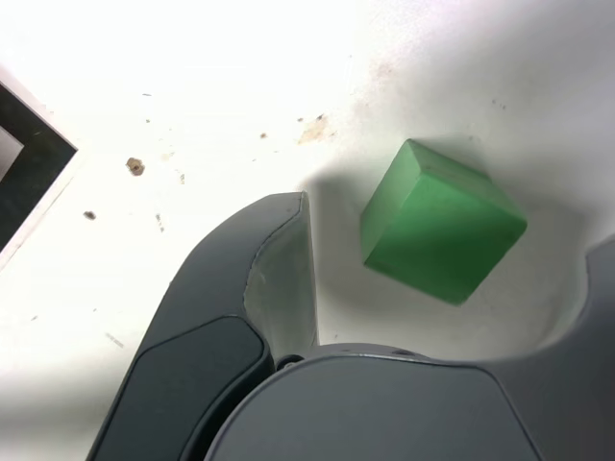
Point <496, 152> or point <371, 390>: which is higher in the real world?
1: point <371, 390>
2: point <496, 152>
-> 1
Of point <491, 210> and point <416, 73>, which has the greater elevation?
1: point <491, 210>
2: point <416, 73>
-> 1
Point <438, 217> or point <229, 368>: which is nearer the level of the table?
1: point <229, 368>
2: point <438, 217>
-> 2
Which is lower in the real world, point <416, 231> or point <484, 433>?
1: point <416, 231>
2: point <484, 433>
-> 1
